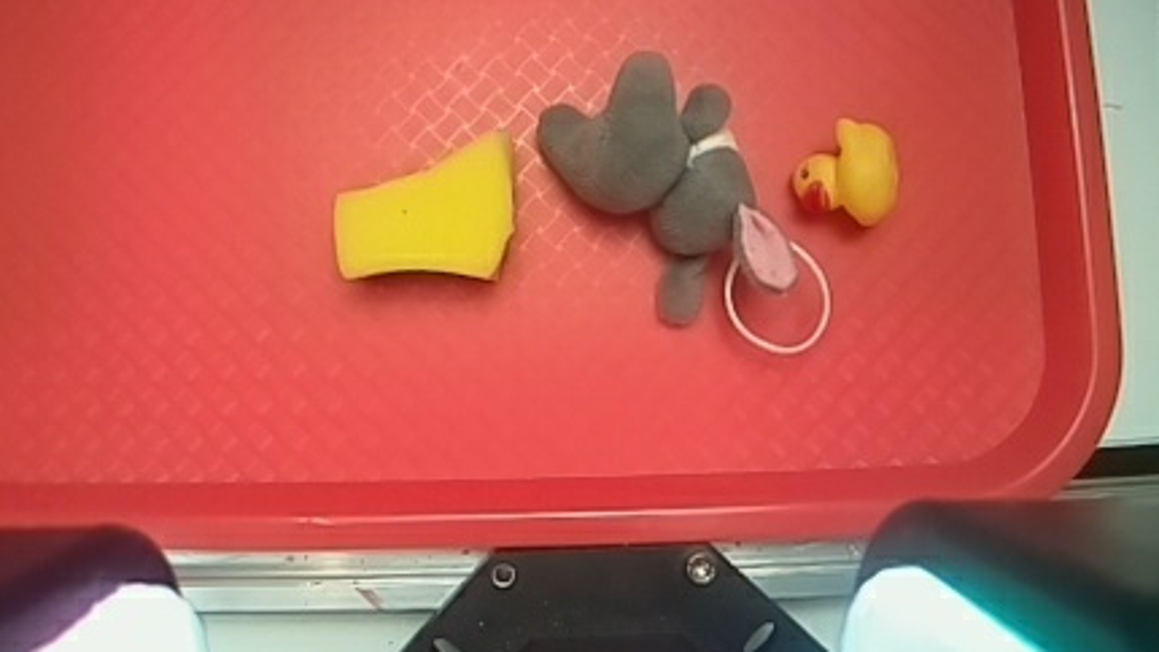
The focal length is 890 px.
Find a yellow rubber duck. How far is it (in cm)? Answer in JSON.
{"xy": [858, 179], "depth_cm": 27.0}
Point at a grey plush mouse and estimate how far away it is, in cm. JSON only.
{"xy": [642, 157], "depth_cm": 25.4}
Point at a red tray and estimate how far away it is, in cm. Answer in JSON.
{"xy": [133, 63], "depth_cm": 30.3}
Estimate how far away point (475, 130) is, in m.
0.297
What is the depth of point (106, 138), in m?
0.301
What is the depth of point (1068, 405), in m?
0.281
